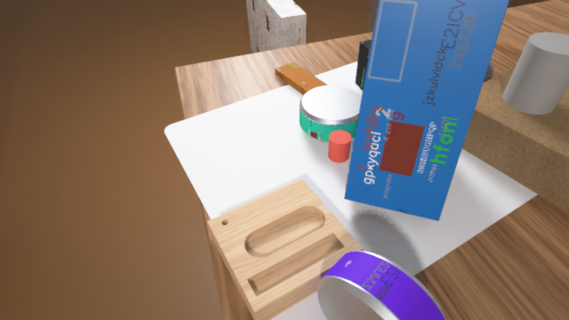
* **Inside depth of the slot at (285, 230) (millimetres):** 7
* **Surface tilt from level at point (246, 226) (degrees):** 0
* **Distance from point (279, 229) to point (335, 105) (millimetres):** 186
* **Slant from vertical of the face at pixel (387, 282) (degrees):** 88
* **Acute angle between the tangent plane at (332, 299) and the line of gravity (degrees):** 0
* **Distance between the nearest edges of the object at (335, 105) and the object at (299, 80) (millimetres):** 16
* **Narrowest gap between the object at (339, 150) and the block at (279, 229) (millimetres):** 63
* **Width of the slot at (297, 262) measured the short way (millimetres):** 17
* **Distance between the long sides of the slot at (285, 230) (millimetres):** 29
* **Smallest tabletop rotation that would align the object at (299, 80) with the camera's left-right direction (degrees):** 56
